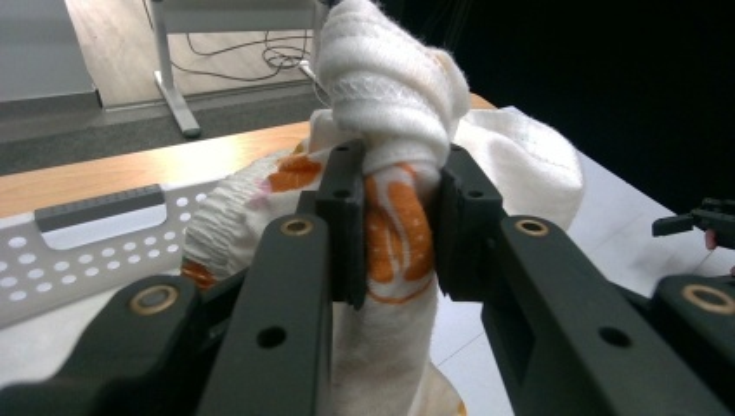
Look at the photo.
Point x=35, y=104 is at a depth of 53.2 in.
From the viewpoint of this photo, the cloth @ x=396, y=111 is 3.6 in away.
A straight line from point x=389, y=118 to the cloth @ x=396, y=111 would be 0.1 in long.
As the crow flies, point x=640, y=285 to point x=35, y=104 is 72.3 in.
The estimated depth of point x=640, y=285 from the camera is 17.6 in.
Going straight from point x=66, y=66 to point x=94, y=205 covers 58.5 in.
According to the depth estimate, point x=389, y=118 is 3.6 in from the camera.
